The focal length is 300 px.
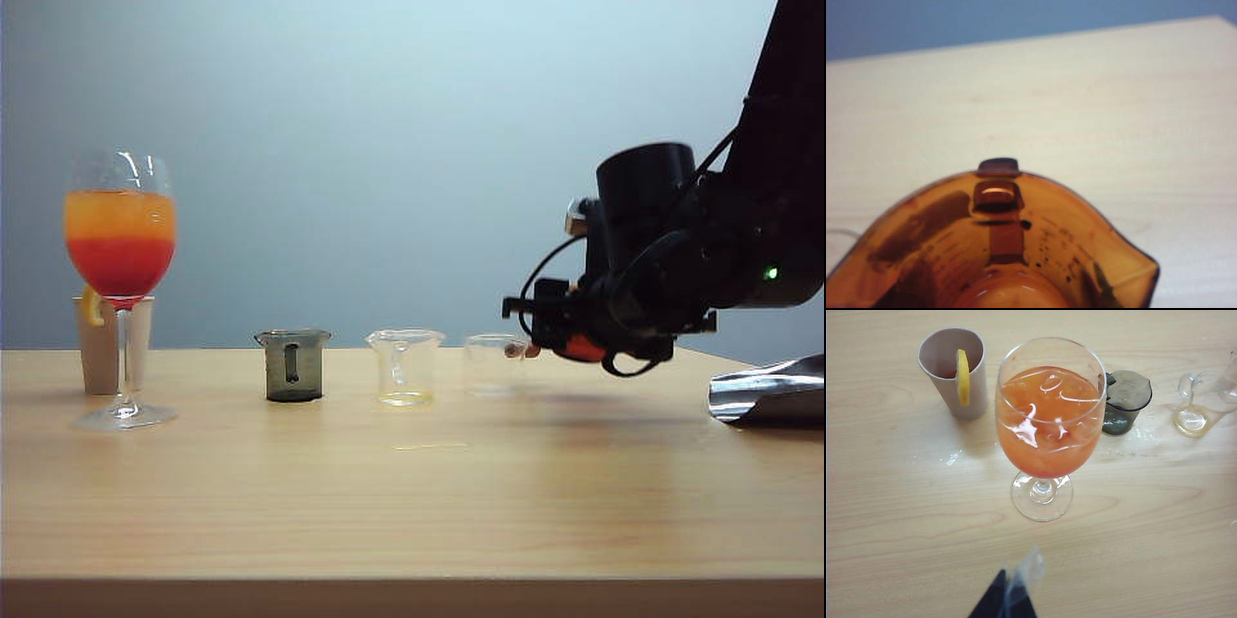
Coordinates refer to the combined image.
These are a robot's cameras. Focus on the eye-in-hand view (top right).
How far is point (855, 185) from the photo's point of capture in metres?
0.25

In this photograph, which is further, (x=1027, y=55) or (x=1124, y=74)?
(x=1027, y=55)

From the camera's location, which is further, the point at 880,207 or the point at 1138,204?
the point at 880,207

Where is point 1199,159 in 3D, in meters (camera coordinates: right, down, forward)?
(0.123, 0.004, 0.218)

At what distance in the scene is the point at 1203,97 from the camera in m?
0.28

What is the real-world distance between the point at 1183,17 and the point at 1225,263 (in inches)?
16.72

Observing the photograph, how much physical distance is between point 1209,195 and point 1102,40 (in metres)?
0.32

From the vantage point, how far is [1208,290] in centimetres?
14.5

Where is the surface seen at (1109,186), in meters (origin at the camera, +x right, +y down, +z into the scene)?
(0.055, 0.023, 0.209)

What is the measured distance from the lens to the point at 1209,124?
25.0 cm

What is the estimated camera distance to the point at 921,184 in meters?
0.23

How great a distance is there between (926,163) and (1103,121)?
0.16m

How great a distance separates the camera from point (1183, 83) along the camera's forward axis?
12.23 inches

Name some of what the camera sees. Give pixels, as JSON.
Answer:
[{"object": "red-brown measuring cup", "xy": [998, 251]}]

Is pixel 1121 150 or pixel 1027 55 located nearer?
pixel 1121 150

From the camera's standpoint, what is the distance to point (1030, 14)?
456mm

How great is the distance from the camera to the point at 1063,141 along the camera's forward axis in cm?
25.7

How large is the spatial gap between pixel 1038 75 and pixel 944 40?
20.5 cm
